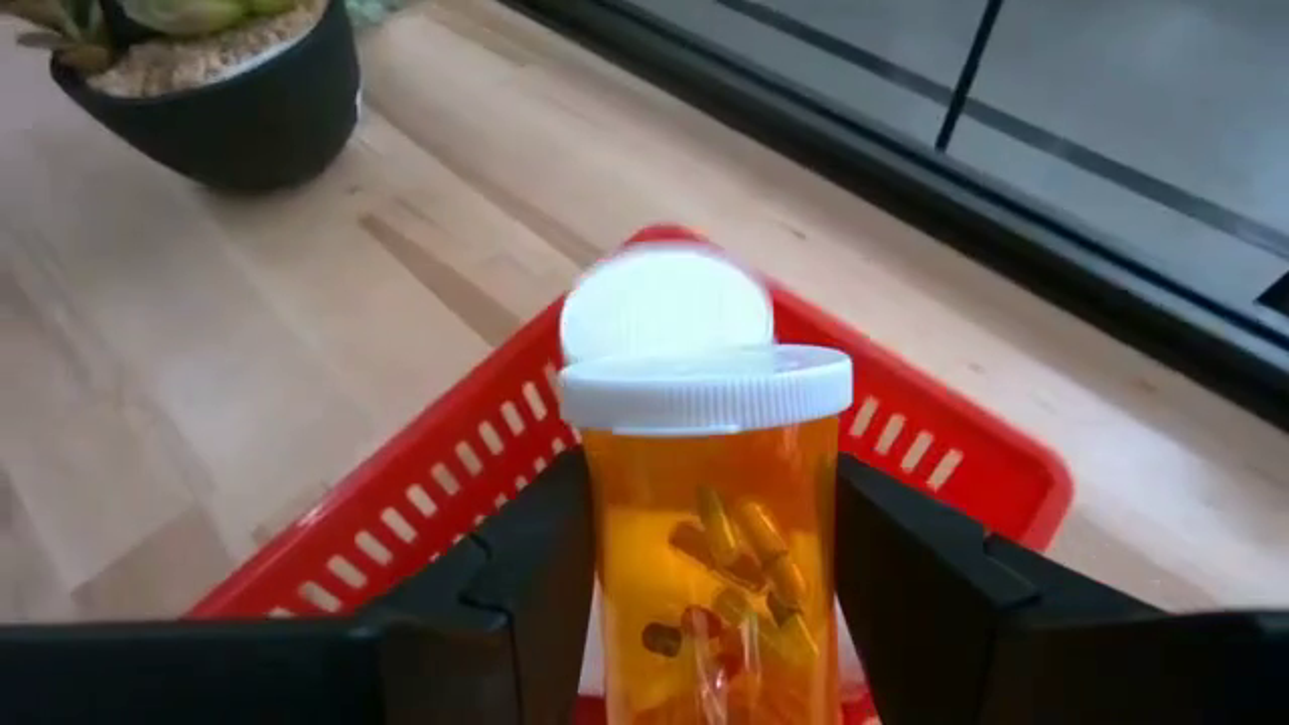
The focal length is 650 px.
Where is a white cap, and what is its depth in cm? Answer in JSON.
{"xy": [746, 389], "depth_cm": 8.2}
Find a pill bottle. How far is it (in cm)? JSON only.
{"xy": [705, 423], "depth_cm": 8.3}
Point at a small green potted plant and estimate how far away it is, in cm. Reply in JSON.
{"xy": [216, 79], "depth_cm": 21.4}
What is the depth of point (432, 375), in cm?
21.5
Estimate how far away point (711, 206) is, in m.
0.251
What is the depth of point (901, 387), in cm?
13.4
